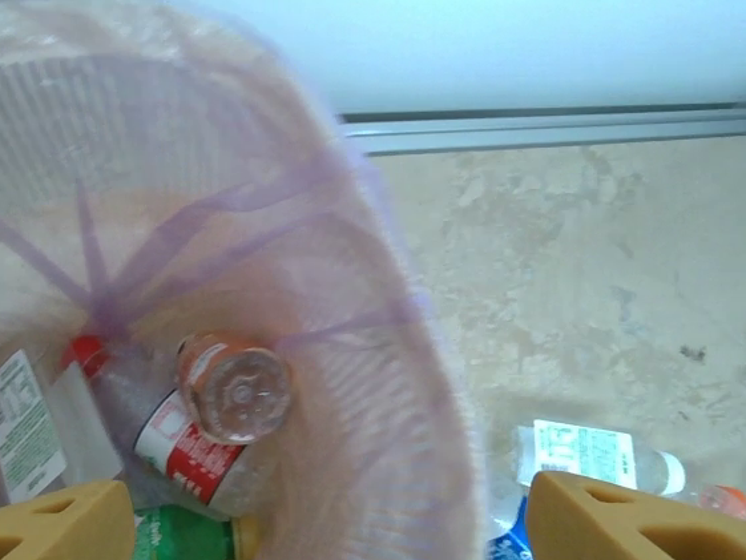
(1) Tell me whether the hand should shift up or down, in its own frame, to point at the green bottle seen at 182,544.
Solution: down
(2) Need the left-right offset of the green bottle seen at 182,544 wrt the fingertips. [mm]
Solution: left by 92mm
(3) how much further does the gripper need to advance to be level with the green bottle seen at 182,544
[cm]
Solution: 17cm
